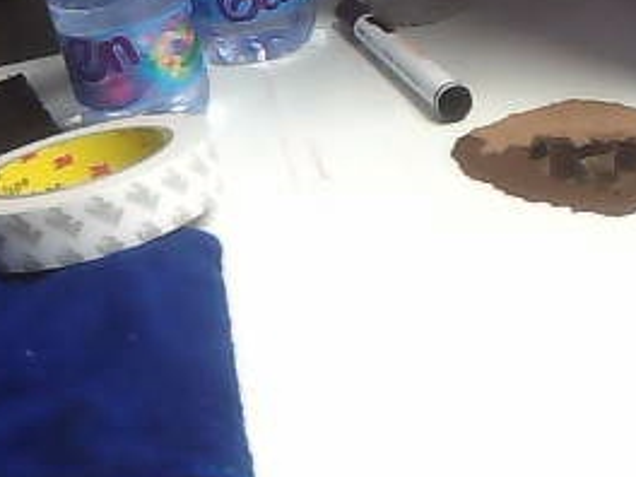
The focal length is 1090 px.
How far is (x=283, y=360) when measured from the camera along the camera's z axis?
35.1 centimetres

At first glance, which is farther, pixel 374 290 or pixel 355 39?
pixel 355 39

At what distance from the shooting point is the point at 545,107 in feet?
1.549

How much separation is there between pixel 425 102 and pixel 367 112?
0.026 meters

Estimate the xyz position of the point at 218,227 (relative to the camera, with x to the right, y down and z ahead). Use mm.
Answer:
(-40, -4, 433)

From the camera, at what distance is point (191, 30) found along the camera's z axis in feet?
1.732

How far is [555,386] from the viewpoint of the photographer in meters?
0.324

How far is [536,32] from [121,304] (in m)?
0.271

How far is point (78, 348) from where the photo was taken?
34.9 cm

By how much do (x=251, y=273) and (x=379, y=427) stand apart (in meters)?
0.099

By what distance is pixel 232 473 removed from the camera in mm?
294

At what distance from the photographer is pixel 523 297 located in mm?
363

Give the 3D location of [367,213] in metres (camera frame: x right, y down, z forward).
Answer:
(0.019, -0.010, 0.423)

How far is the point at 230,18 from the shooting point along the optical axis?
21.90 inches

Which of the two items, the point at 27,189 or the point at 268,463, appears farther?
the point at 27,189

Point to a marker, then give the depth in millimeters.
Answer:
(401, 59), 519 millimeters

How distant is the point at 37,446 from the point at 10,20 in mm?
791

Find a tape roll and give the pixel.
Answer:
(75,189)

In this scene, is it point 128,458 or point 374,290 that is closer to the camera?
point 128,458
